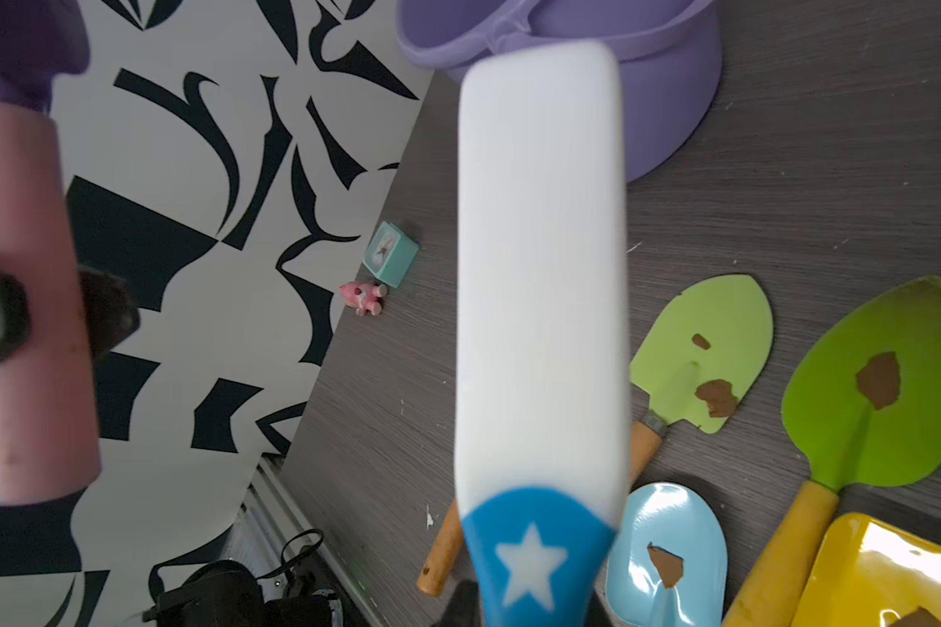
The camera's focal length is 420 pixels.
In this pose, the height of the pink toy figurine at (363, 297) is 4 cm.
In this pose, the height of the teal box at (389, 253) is 3 cm.
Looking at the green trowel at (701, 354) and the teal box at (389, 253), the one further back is the teal box.
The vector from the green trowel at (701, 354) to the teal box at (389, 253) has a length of 38 cm.
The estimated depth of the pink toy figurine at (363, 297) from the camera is 52 cm.
